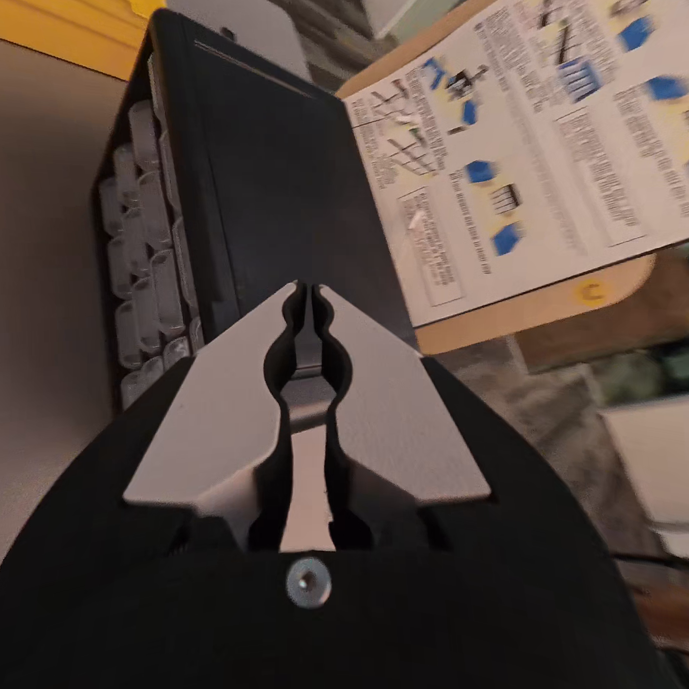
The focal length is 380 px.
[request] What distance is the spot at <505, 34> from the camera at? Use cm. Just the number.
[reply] 36.4
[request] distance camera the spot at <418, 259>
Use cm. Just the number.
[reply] 40.3
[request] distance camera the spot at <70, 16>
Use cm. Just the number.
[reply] 32.7
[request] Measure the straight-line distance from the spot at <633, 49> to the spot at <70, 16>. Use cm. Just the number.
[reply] 52.0
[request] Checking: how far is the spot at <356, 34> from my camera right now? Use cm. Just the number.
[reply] 261.3
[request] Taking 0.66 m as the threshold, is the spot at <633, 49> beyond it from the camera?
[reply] No
